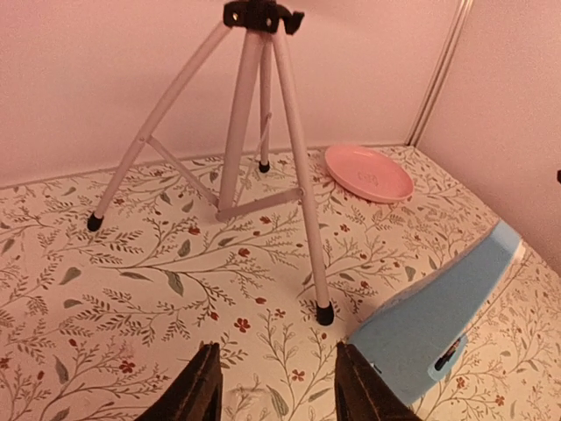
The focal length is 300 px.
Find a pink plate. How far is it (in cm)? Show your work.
Location: (365, 171)
Opposite edges: (325, 152), (410, 195)
Span in pixels = √((410 − 325)² + (195 − 152)²) = 95 px
Real span ≈ 19.3 cm
Distance = focal length × real span ÷ span in pixels = 300 × 19.3 ÷ 95 = 60.9 cm
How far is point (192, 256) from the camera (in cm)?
35.7
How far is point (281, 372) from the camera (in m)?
0.27
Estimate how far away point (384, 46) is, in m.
0.60
